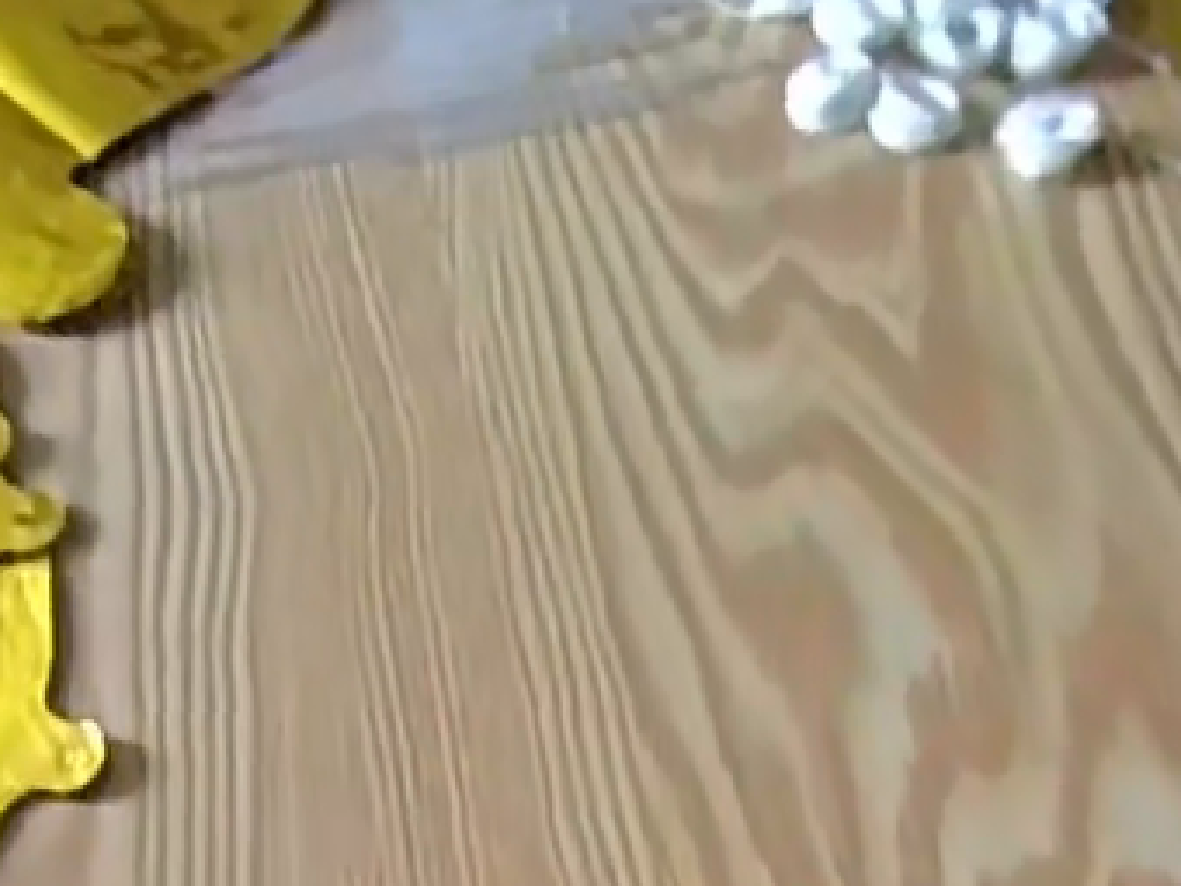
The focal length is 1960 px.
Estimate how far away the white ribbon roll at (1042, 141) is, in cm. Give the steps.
Edge pixels: (992, 135), (1105, 135)
Actual size ≈ 2.7 cm
Apparent size = 1105 − 992 = 113 px
Depth = focal length × actual size ÷ apparent size = 1960 × 2.7 ÷ 113 = 46.8 cm
